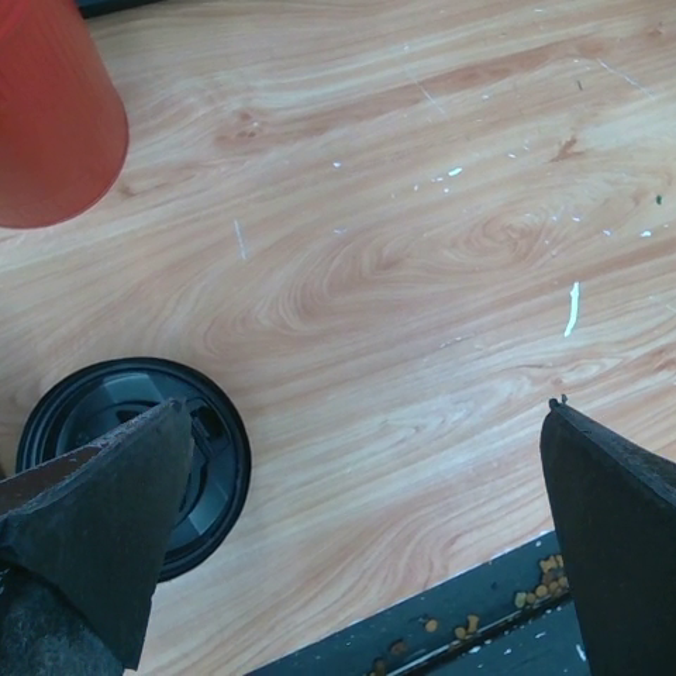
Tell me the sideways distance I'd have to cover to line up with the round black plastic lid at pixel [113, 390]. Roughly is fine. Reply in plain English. The lateral offset of the round black plastic lid at pixel [113, 390] from the gripper fingertips is 0.11 meters left.
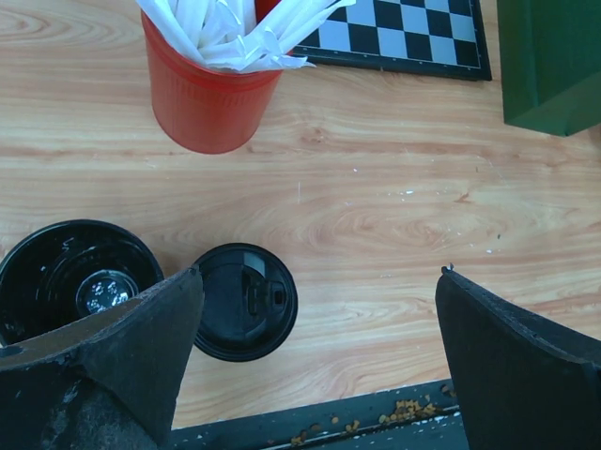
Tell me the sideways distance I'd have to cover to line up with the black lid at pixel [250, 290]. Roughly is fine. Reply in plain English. The lateral offset of the black lid at pixel [250, 290] from the gripper fingertips is 0.06 meters left.
